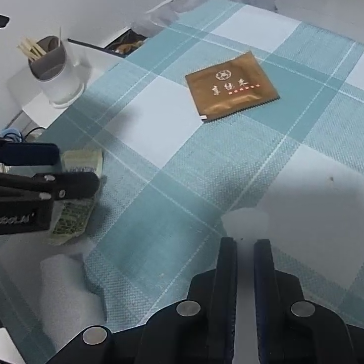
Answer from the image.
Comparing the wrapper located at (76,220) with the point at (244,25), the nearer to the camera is the wrapper located at (76,220).
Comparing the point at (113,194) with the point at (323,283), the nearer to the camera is the point at (323,283).
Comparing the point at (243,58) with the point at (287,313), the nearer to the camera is the point at (287,313).
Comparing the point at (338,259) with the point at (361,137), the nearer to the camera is the point at (338,259).
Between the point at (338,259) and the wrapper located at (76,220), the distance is 17.5 centimetres.
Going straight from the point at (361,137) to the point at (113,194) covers 18.4 centimetres.
